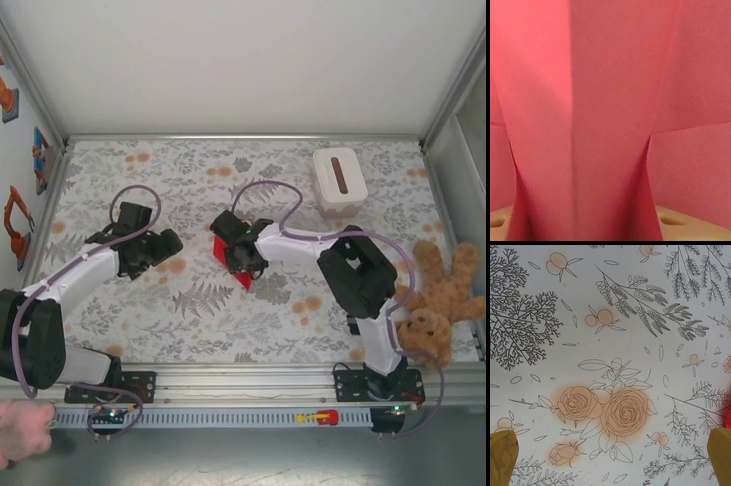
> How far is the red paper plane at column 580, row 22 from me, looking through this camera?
2.2 in
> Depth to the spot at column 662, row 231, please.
3.0 in
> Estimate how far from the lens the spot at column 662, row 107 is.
3.2 in
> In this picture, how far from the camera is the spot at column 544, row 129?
2.6 in
